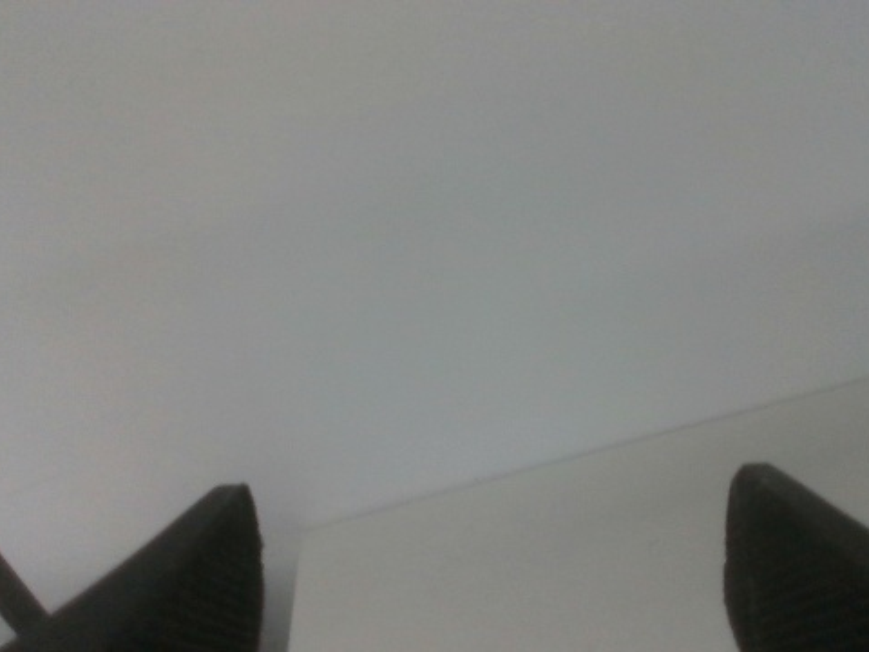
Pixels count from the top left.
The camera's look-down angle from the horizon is 28 degrees.
